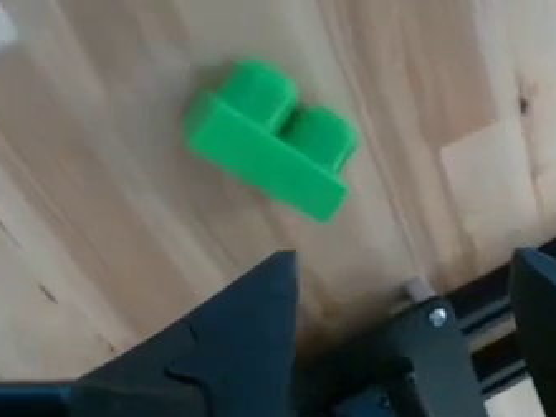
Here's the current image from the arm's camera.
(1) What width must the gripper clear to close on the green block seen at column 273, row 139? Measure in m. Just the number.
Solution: 0.060
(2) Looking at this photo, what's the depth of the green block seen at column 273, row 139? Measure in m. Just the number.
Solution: 0.194
